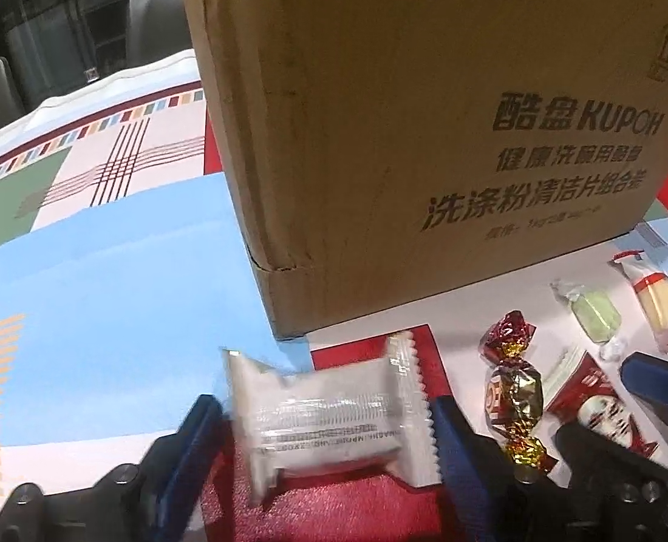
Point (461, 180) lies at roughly 10 cm from the camera.
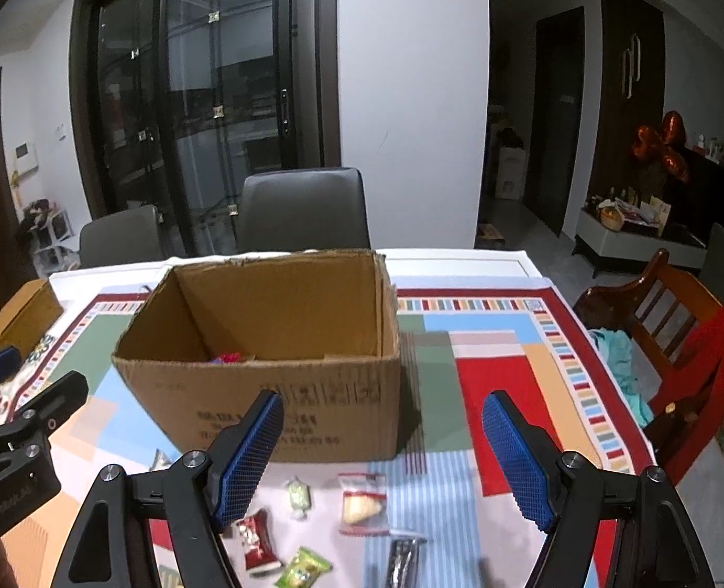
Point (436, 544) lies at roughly 20 cm from the camera.
